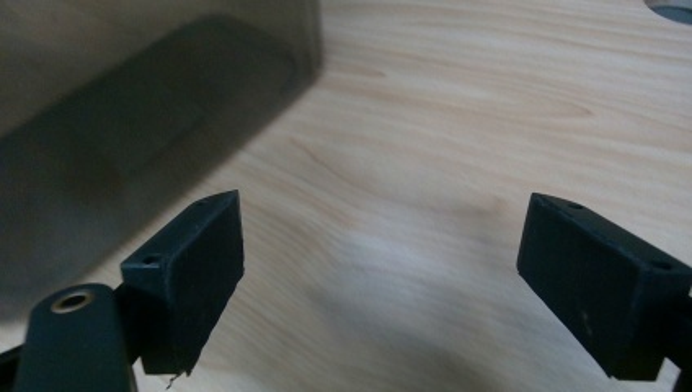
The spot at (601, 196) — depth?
around 13.5 centimetres
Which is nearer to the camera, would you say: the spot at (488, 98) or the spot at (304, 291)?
the spot at (304, 291)
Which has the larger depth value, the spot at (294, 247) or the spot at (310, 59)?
the spot at (310, 59)
